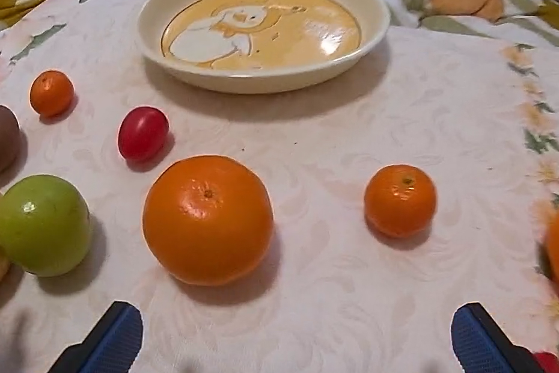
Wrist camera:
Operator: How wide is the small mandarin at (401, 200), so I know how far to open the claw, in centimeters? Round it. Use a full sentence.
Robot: Width-wise, the small mandarin at (401, 200) comes in at 4 cm.
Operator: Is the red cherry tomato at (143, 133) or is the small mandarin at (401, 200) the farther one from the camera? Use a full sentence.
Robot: Of the red cherry tomato at (143, 133) and the small mandarin at (401, 200), the one with the larger depth is the red cherry tomato.
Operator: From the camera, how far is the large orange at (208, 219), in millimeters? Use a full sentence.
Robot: The distance between the lens and the large orange at (208, 219) is 142 mm.
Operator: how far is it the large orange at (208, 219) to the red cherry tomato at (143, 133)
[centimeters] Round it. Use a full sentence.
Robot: In the real scene, the large orange at (208, 219) and the red cherry tomato at (143, 133) are separated by 9 cm, point to point.
